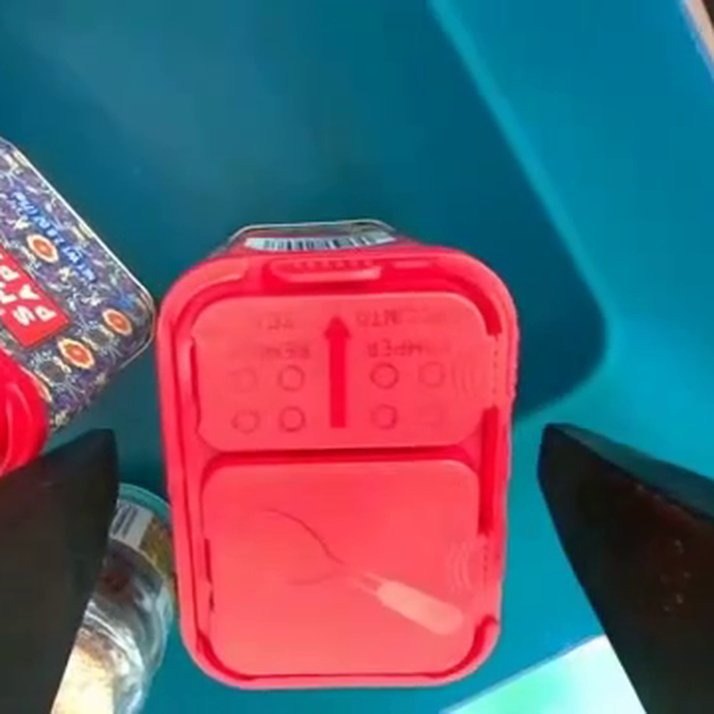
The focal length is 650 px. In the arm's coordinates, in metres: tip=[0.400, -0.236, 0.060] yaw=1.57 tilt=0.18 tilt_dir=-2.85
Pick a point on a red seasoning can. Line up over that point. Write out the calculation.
Red seasoning can: at (338, 496)
Going straight down, the gripper lands at: (345, 464)
Error right in the image ≈ -0.002 m
Error up in the image ≈ 0.002 m
Image right, in the arm's axes = (cos(yaw), sin(yaw)) = (cos(1.57), sin(1.57)) = (0.001, 1.000)
Image up, in the arm's axes = (-sin(yaw), cos(yaw)) = (-1.000, 0.001)
Move = error right × image right + error up × image up = -0.002 × (0.001, 1.000) + 0.002 × (-1.000, 0.001) = (-0.002, -0.002) m
New position = tip + move = (0.400, -0.236) + (-0.002, -0.002) = (0.398, -0.238) m
Distance to move = √((-0.002)² + (-0.002)²) = 0.003 m
Lined up before the move (within 0.02 m)? 0.003 < 0.02, so yes
